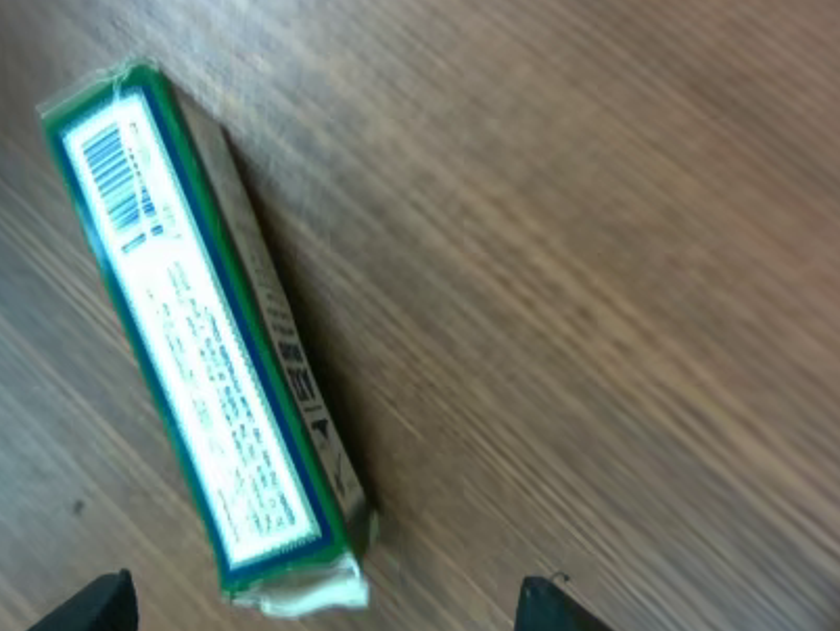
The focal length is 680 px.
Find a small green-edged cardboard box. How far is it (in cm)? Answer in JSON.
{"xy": [143, 155], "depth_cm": 11.8}
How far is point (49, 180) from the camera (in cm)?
16.1
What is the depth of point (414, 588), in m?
0.145
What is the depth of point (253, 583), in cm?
11.6
